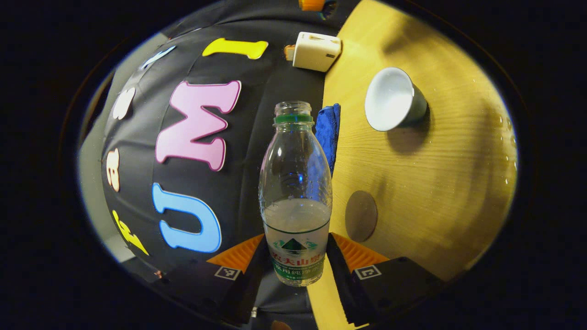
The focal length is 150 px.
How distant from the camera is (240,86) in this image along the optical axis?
1.446 ft

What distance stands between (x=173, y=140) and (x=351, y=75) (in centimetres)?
62.2

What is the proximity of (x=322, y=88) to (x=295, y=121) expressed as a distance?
1.887 ft

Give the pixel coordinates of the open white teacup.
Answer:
(390, 98)

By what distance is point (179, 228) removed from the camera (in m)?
0.42

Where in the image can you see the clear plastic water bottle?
[296, 201]

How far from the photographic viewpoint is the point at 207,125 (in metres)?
0.43

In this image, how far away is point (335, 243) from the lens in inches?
4.50

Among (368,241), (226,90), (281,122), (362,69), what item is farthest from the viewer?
(226,90)

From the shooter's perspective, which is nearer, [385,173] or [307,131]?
[307,131]

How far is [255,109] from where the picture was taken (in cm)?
47.4

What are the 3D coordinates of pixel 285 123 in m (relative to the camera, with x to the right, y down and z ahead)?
(-0.008, -0.035, 0.100)

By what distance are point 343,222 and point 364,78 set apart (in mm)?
312

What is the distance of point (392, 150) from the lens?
144 mm

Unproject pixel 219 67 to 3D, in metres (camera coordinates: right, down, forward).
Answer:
(-0.318, -0.470, 0.403)

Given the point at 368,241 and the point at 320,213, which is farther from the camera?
the point at 368,241

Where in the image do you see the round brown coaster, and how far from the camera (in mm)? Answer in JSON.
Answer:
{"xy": [361, 215], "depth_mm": 186}

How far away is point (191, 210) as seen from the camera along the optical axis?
0.43 m

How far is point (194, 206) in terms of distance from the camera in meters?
0.44

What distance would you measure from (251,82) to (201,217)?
608 mm
